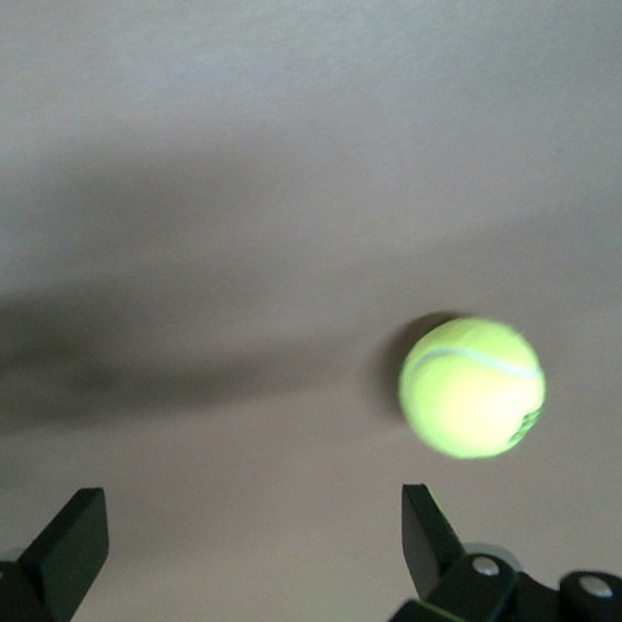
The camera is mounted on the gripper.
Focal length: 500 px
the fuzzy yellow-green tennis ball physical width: 71 millimetres.
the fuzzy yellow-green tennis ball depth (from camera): 229 millimetres.
